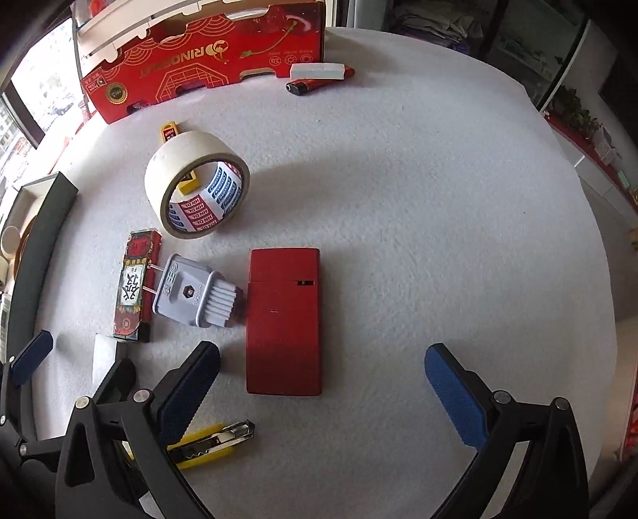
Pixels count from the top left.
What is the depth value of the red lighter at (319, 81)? 17.5 centimeters.
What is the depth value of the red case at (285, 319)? 10.5 centimeters.
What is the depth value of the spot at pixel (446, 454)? 9.3 centimeters.
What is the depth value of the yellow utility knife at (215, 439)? 9.0 centimeters.
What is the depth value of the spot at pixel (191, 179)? 13.4 centimeters.
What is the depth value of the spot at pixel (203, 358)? 9.1 centimeters.
